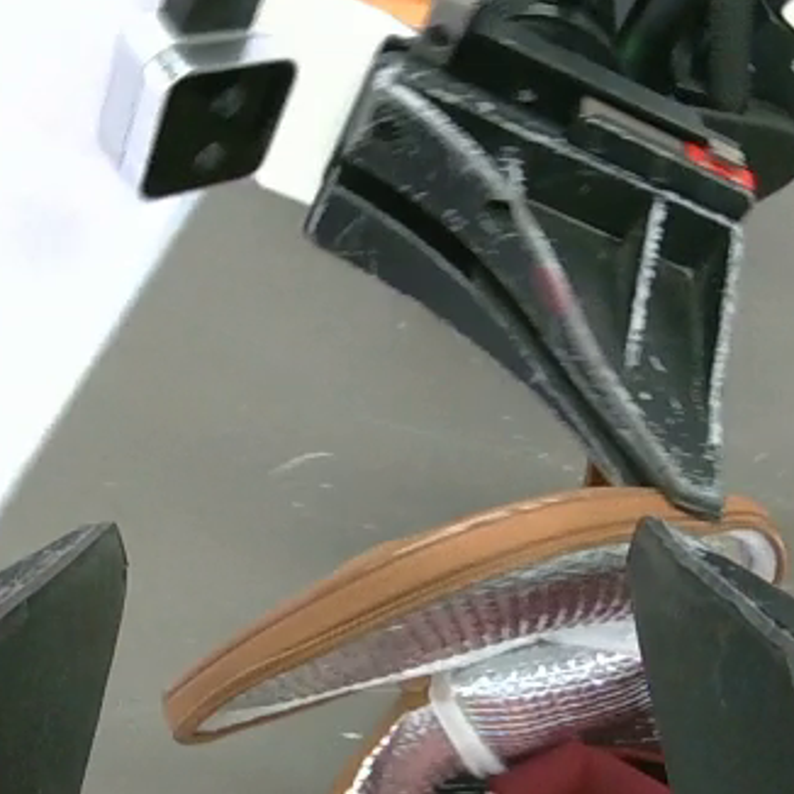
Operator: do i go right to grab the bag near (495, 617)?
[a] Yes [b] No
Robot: a
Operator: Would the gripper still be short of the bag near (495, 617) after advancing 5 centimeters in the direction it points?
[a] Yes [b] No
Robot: b
